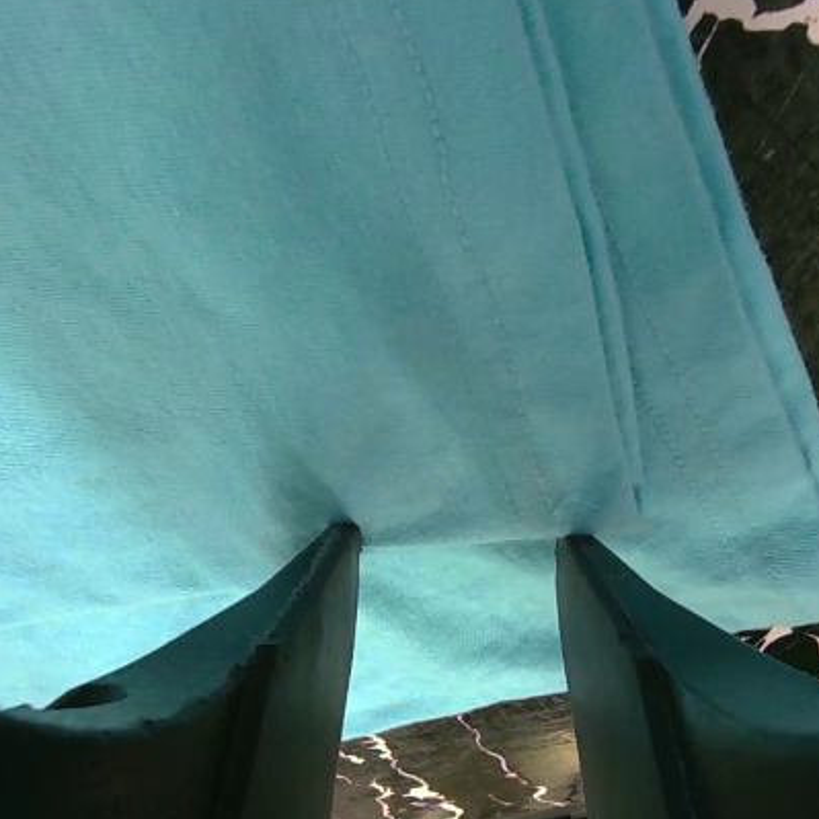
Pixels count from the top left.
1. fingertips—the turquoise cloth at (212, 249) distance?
approximately 7.1 cm
